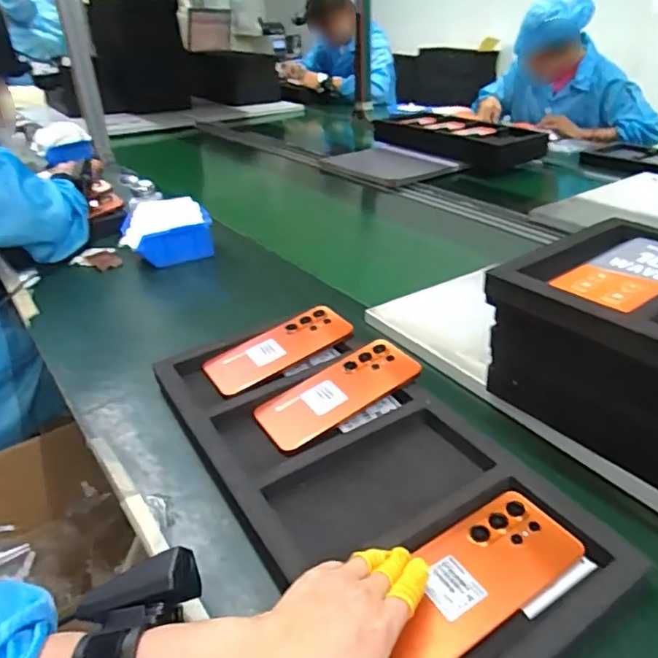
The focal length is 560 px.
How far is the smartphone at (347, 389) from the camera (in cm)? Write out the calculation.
Opposite edges: (268, 436), (408, 355)
Physical size across the line of sight ≈ 17.2 cm
Size in the image = √((408 - 268)² + (436 - 355)²) = 162 px
Depth = focal length × physical size / size in the image = 560 × 17.2 / 162 = 59.5 cm
